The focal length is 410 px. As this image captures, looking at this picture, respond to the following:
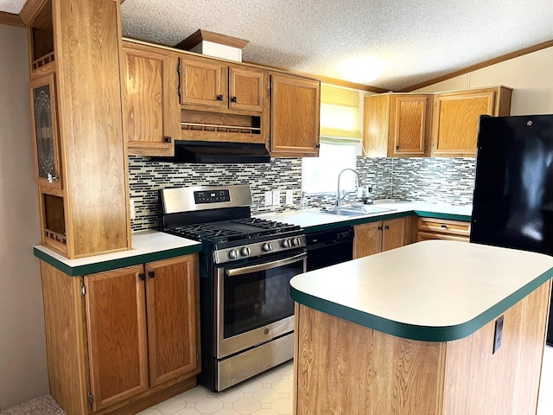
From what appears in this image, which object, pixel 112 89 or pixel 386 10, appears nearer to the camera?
pixel 112 89

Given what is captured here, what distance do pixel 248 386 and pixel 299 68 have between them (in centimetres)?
263

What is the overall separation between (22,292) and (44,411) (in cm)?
69

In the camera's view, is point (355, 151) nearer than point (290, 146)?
No

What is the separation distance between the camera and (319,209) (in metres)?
4.02

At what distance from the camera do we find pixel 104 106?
2.09 metres

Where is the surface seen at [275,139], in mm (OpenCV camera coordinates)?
(-10, -520, 3119)

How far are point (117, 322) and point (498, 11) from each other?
328 centimetres

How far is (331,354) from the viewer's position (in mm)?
1435

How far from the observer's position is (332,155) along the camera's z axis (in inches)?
166

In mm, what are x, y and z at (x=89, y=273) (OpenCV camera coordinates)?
(-909, 321, 1978)

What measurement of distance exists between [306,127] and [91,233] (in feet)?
6.27

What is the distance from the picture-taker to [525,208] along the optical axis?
3.14 meters

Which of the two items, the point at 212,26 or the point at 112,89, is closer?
the point at 112,89

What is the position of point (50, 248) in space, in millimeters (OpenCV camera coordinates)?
(-1244, 226, 2240)

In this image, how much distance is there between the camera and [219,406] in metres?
2.37

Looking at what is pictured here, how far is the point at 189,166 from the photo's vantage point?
299 centimetres

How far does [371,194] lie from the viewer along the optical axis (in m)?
4.60

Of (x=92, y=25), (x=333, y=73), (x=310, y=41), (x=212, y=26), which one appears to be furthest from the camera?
(x=333, y=73)

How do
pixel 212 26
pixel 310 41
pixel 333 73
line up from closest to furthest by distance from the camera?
pixel 212 26 < pixel 310 41 < pixel 333 73

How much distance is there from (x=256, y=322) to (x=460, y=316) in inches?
64.5

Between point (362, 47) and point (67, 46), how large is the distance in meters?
2.29

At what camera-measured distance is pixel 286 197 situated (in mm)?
3744
